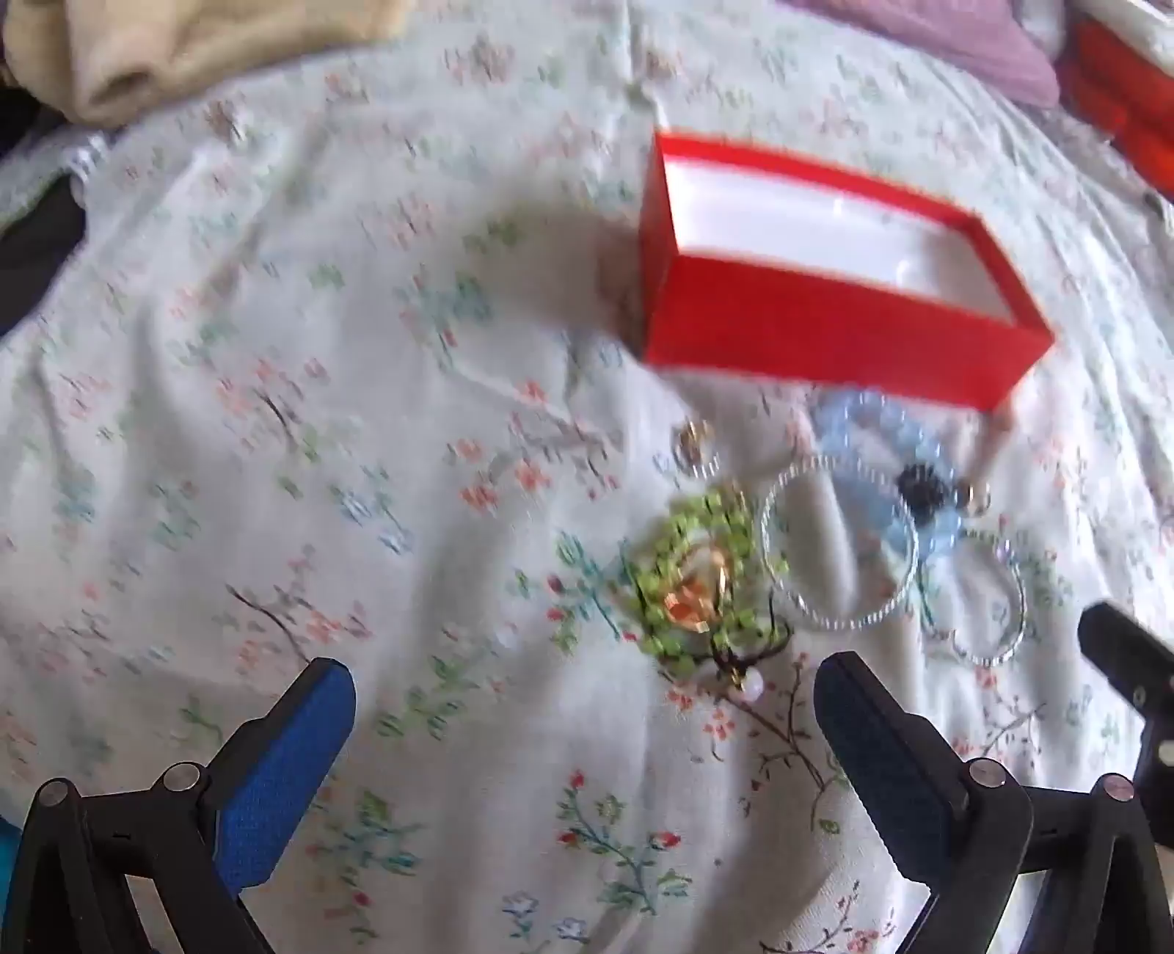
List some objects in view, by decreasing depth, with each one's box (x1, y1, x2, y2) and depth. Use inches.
silver bangle bracelet: [759, 454, 919, 631]; 7.5 in
green beaded bracelet: [625, 487, 793, 702]; 6.7 in
silver bangle bracelet: [917, 528, 1027, 669]; 6.6 in
red open box: [641, 132, 1054, 411]; 6.1 in

